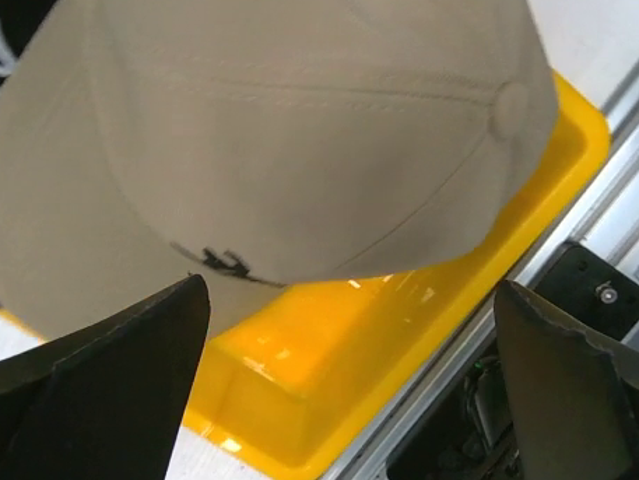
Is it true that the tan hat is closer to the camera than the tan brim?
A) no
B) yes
B
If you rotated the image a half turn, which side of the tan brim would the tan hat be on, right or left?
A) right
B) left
B
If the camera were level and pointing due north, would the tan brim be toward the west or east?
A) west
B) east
A
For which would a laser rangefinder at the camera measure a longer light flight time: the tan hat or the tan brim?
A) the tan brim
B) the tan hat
A
